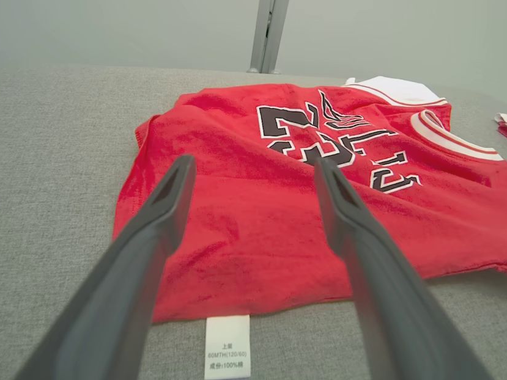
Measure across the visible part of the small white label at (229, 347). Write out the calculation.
True span ≈ 2.6 cm
Opposite edges: (205, 348), (250, 347)
Span in pixels = √((250 - 205)² + (348 - 347)²) = 45 px
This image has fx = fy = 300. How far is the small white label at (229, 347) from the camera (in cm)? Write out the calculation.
Depth = focal length × true span / span in pixels = 300 × 2.6 / 45 = 17.3 cm
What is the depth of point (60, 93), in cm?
34.2
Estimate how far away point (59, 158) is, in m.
0.254
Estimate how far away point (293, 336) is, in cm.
17.8
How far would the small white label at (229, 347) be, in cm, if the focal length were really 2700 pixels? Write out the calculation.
Depth = focal length × true span / span in pixels = 2700 × 2.6 / 45 = 156.0 cm
